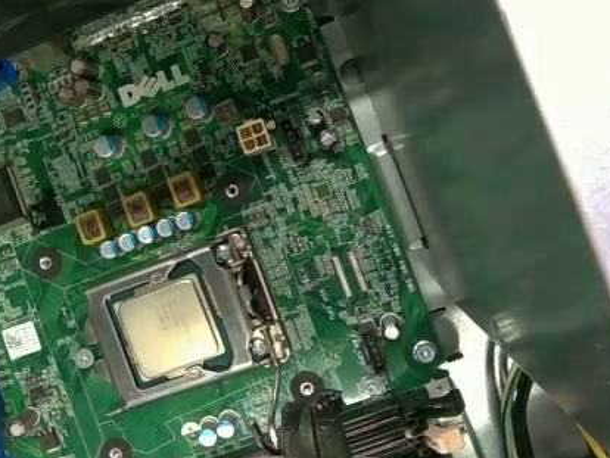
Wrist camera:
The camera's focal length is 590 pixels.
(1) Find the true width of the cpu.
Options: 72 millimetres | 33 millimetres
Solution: 33 millimetres
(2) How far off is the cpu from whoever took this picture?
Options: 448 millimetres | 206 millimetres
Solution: 206 millimetres
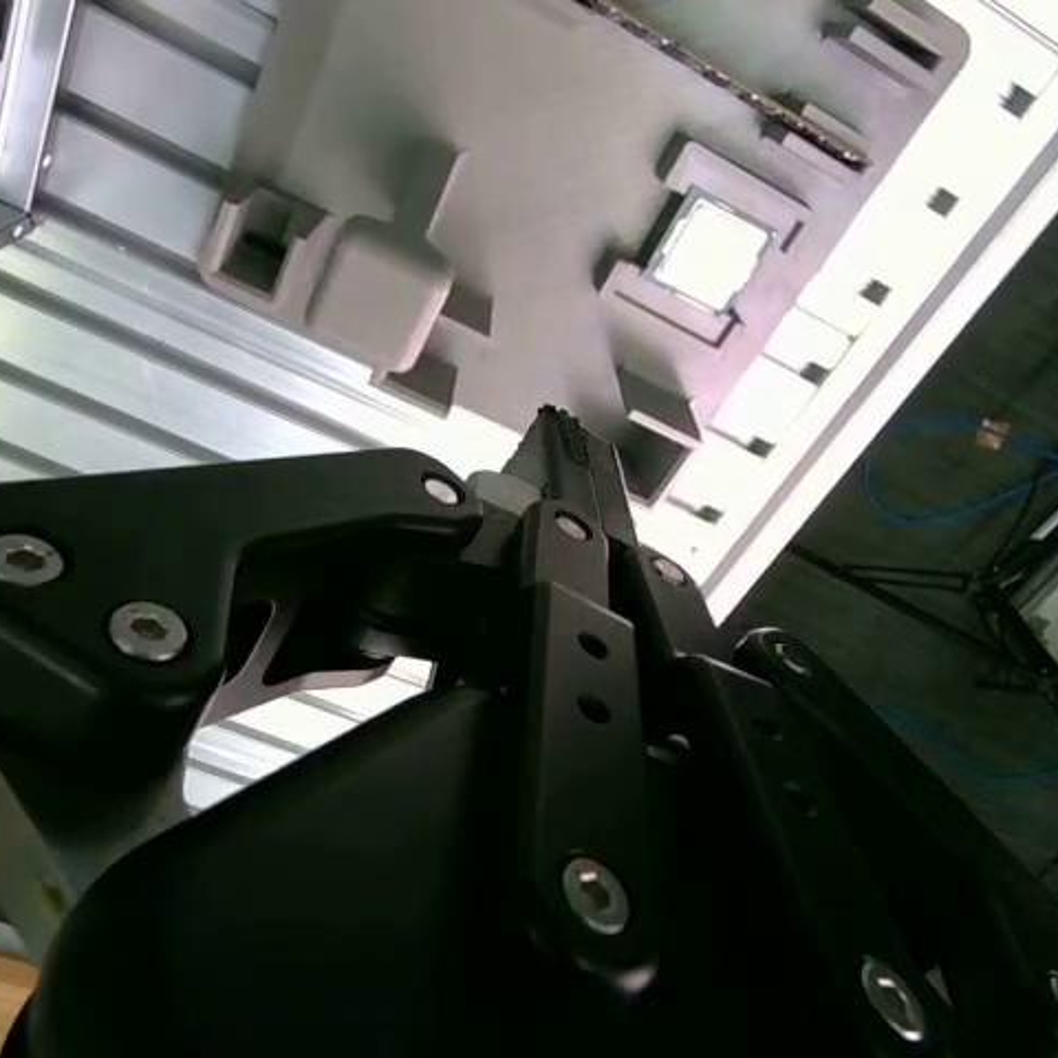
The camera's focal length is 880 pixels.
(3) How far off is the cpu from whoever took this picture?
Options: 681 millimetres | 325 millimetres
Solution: 325 millimetres
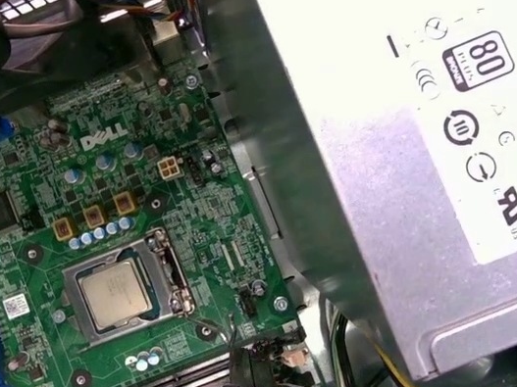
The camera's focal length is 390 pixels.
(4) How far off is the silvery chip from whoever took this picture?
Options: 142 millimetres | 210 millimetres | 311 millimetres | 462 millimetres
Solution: 210 millimetres
